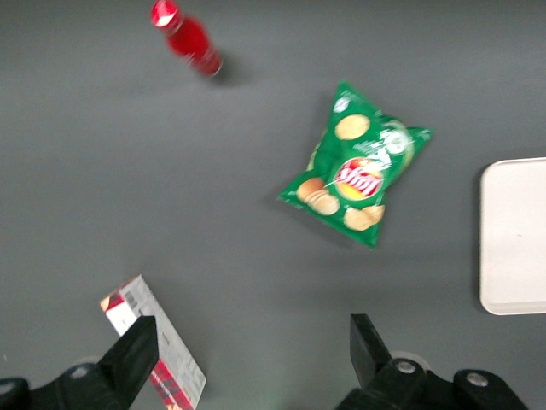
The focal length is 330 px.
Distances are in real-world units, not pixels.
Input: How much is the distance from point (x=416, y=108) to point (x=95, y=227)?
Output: Approx. 58.8 centimeters
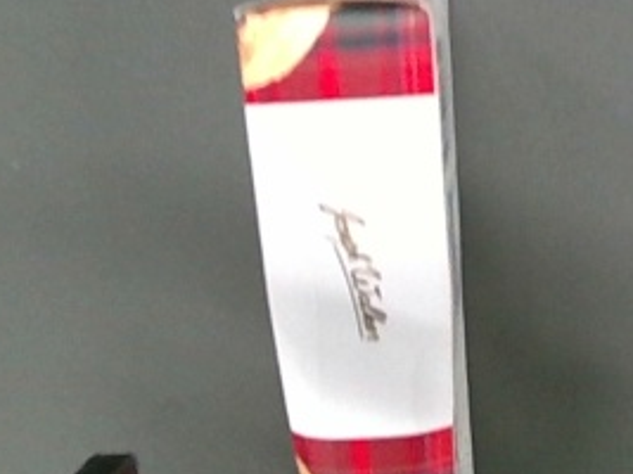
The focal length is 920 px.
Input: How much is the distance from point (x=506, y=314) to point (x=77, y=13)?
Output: Approx. 15.7 centimeters
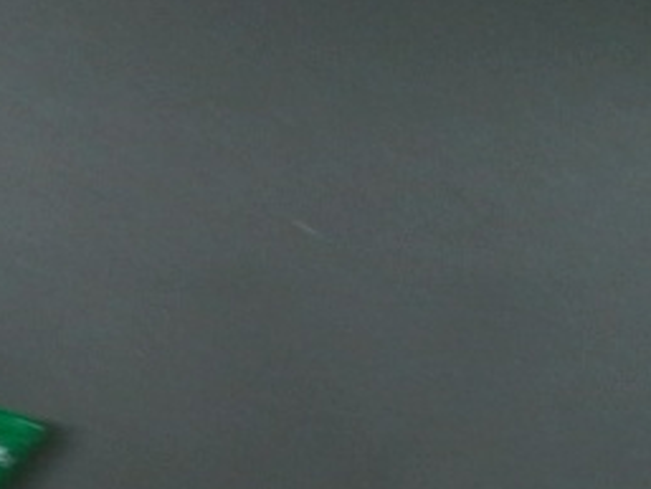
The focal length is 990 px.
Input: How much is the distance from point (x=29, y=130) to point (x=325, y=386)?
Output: Approx. 14.3 centimeters
